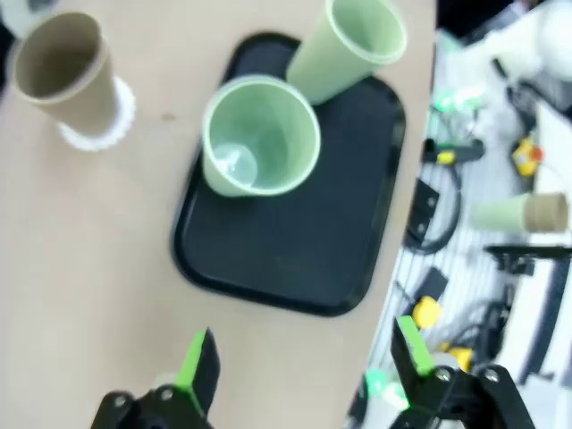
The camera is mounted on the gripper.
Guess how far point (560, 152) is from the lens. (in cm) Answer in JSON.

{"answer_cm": 77.1}

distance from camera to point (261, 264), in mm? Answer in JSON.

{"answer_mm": 390}

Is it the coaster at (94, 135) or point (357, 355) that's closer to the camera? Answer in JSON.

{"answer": "coaster at (94, 135)"}

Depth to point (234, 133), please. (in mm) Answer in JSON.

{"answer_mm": 330}

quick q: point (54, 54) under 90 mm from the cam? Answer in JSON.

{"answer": false}

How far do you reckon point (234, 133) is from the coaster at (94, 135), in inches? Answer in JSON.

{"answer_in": 6.5}

